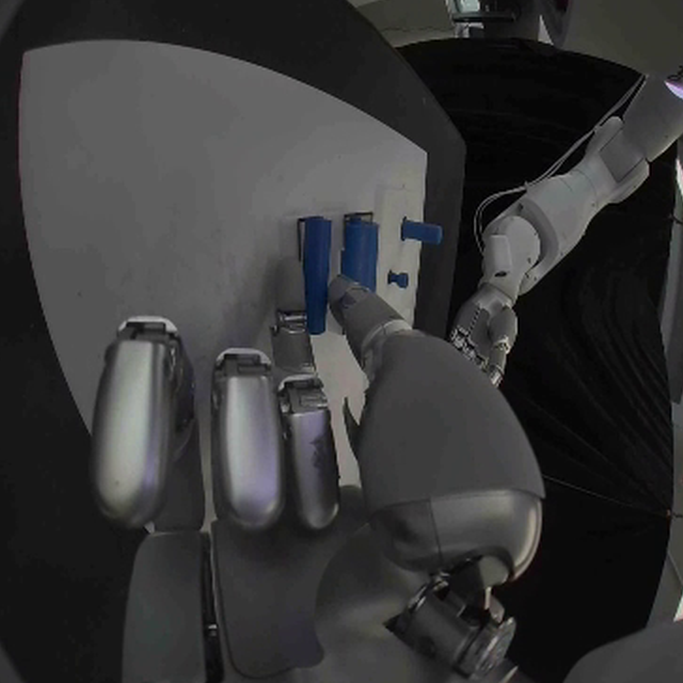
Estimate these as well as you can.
Of the spot at pixel x=426, y=189 and the spot at pixel x=403, y=119, the more remote from the camera is the spot at pixel x=426, y=189.
As far as I can tell, the spot at pixel x=439, y=96 is 1011 millimetres from the camera.
Between the spot at pixel x=337, y=179 and the spot at pixel x=158, y=226, the nearer to the camera turns out to be the spot at pixel x=158, y=226.
The camera is separated from the spot at pixel x=433, y=213 by 397 millimetres.
From the viewpoint of this photo, the spot at pixel x=335, y=119 is 151 millimetres away.
Between the spot at pixel x=439, y=96 and the spot at pixel x=403, y=119, the distance is 1191 millimetres.
